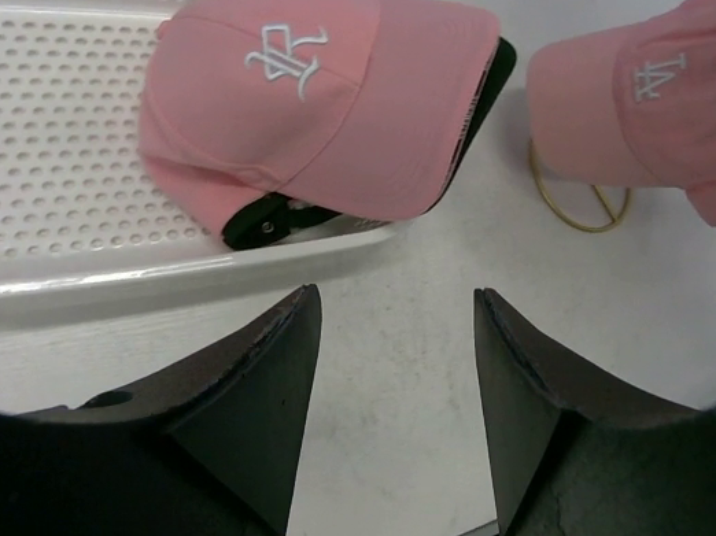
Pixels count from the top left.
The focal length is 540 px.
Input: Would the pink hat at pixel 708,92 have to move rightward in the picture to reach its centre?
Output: No.
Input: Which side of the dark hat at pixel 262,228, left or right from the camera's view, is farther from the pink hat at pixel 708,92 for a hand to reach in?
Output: Left.
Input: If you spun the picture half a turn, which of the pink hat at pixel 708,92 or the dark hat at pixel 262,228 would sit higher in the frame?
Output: The dark hat.
